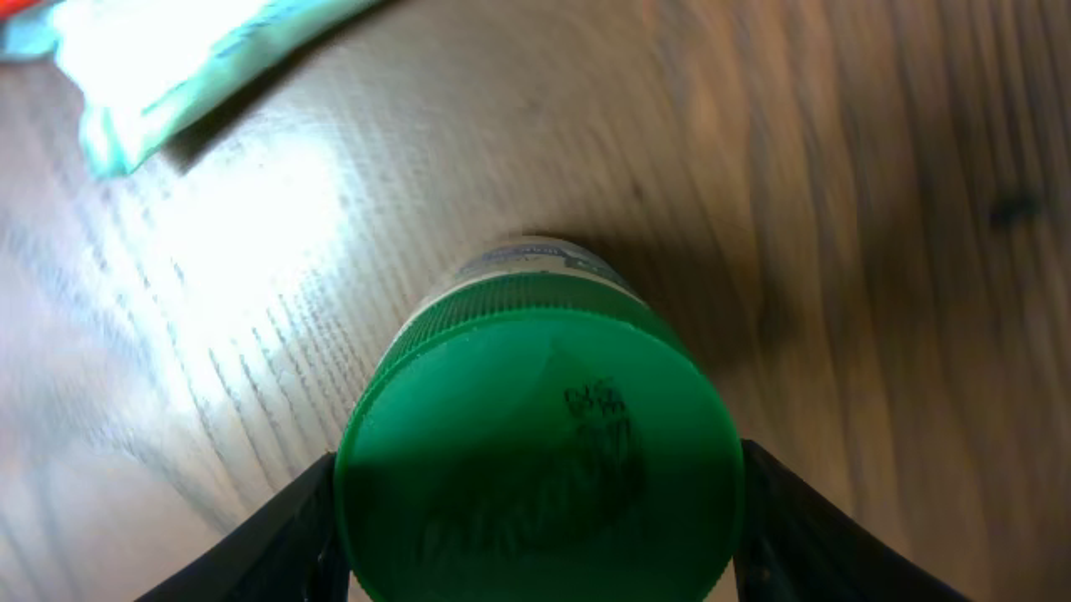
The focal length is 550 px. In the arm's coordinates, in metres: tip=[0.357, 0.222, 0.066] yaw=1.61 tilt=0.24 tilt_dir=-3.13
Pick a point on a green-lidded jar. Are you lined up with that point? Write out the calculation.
Green-lidded jar: pixel (541, 467)
Spot straight below the gripper: (529, 497)
Offset right in the picture ≈ 0.001 m
Offset up in the picture ≈ 0.011 m
Picture right, in the arm's axes = (cos(yaw), sin(yaw)) = (cos(1.61), sin(1.61)) = (-0.039, 0.999)
Picture up, in the arm's axes = (-sin(yaw), cos(yaw)) = (-0.999, -0.039)
Move = offset right × picture right + offset up × picture up = 0.001 × (-0.039, 0.999) + 0.011 × (-0.999, -0.039) = (-0.011, 0.001) m
Target = tip + move = (0.357, 0.222) + (-0.011, 0.001) = (0.346, 0.223) m
Distance to move = √((-0.011)² + 0.001²) = 0.011 m
Lined up (within 0.02 m)? 0.011 < 0.02, so yes
